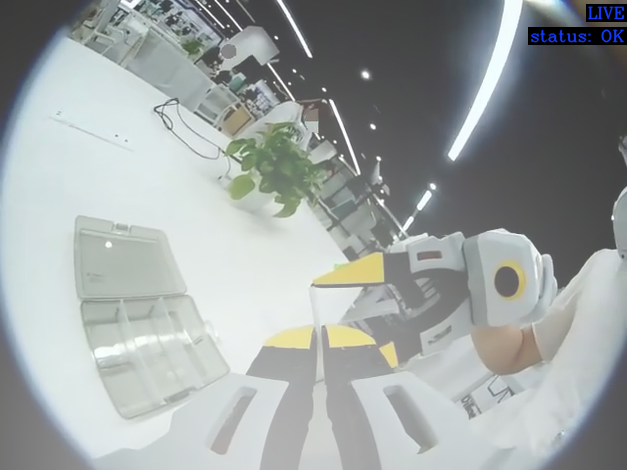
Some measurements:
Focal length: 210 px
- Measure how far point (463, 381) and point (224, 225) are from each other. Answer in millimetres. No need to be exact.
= 2269
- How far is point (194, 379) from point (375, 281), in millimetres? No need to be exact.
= 250
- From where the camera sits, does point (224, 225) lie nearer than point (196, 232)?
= No
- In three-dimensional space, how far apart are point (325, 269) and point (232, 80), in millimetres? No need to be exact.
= 3620
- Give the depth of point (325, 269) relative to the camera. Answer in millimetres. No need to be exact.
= 1008
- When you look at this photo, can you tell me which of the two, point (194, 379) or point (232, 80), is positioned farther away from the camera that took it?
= point (232, 80)
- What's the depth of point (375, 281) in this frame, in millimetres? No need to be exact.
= 128
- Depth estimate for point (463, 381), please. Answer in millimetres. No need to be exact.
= 1193
